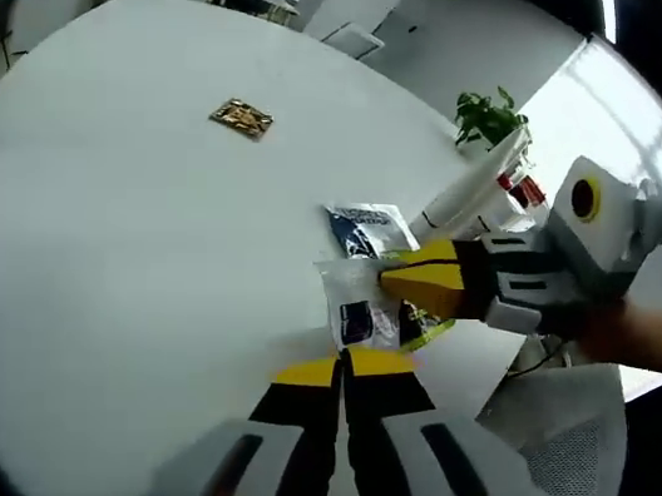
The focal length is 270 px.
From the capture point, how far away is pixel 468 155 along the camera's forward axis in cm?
90.3

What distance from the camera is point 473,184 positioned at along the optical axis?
0.241 metres

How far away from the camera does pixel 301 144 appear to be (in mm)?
295

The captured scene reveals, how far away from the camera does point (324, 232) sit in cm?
23.4

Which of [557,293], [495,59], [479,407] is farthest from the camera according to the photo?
[495,59]

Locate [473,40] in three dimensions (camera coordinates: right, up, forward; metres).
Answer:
(1.533, 2.177, 1.858)

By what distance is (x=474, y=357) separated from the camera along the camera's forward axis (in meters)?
0.250

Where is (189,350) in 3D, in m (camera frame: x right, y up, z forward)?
(-0.077, -0.058, 0.123)

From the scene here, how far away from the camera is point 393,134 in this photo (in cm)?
51.9

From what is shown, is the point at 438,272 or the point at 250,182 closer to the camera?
the point at 438,272

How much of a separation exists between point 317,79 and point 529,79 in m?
2.507

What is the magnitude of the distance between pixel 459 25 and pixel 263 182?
330.0 cm

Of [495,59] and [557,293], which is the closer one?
[557,293]

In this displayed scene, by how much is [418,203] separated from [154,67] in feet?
1.405

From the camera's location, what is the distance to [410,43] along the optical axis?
2.390 metres

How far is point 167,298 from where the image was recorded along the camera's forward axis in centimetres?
13.1

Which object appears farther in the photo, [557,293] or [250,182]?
[250,182]

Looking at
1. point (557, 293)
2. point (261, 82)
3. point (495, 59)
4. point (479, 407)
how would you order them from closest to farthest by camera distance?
point (557, 293)
point (479, 407)
point (261, 82)
point (495, 59)

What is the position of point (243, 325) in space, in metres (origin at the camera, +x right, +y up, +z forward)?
(-0.053, -0.047, 0.150)

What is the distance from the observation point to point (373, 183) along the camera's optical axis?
1.100ft

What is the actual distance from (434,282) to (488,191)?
19.5 centimetres

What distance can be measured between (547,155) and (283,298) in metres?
2.598

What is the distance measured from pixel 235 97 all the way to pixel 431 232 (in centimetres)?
29.6
